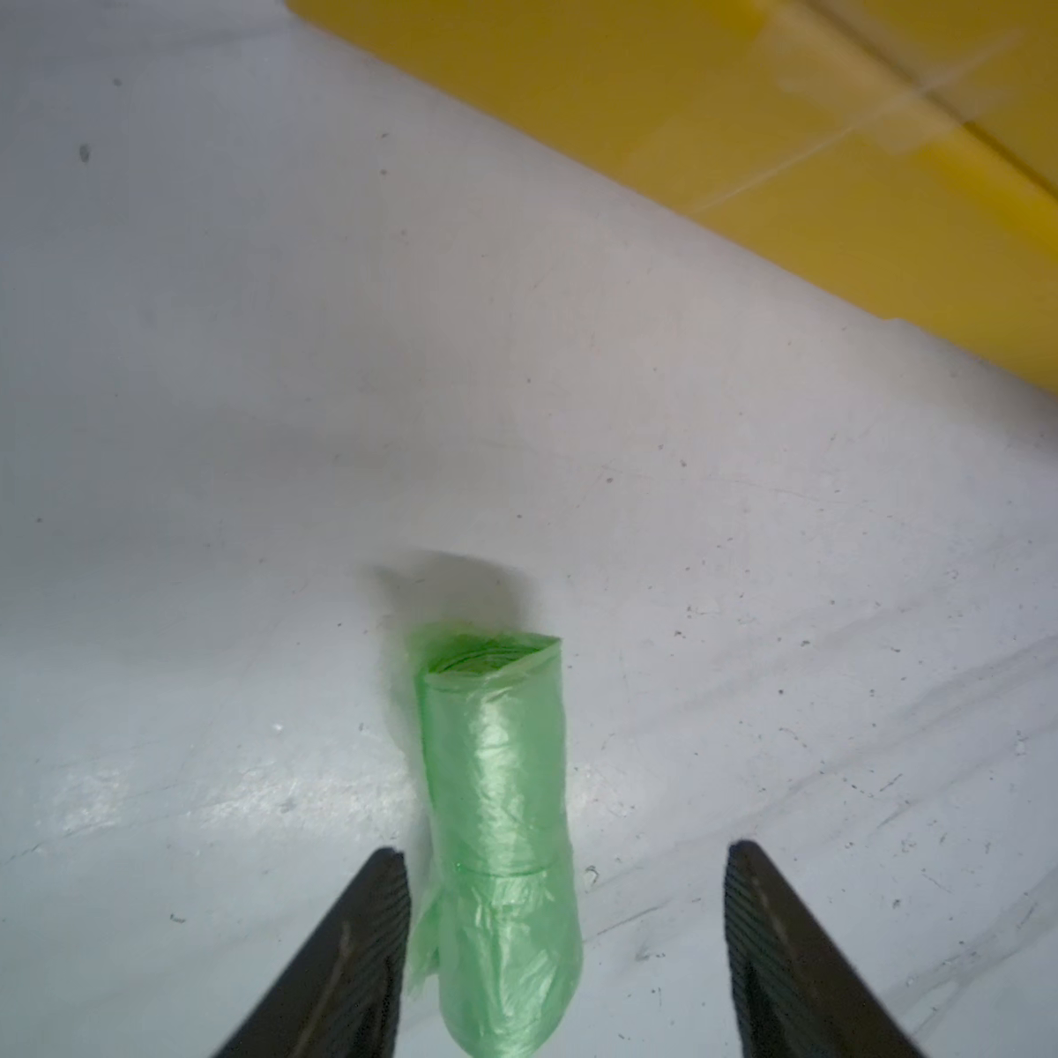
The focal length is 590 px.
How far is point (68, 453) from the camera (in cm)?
13.0
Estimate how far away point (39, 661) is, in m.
0.133
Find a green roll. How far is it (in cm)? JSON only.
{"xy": [497, 935], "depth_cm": 15.3}
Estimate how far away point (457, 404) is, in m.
0.163
